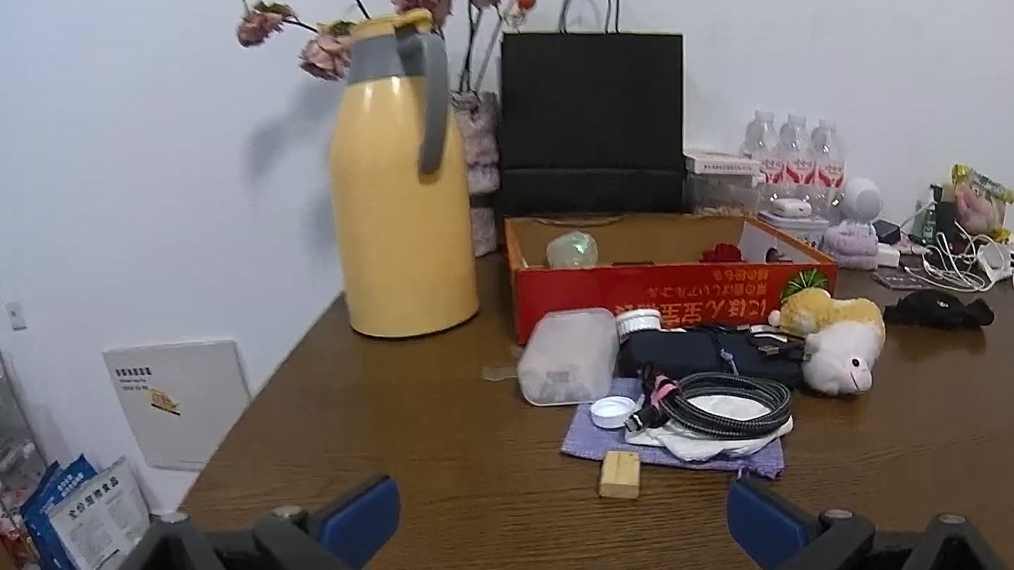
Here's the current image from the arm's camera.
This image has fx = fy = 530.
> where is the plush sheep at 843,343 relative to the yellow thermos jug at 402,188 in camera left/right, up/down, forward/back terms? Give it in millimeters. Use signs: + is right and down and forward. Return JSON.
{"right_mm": 362, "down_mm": 138, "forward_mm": -56}
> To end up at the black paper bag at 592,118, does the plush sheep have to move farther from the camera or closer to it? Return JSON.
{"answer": "farther"}
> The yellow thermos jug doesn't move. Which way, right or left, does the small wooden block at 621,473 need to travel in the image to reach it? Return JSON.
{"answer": "left"}
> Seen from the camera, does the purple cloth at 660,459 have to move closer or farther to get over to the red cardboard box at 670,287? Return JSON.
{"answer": "farther"}
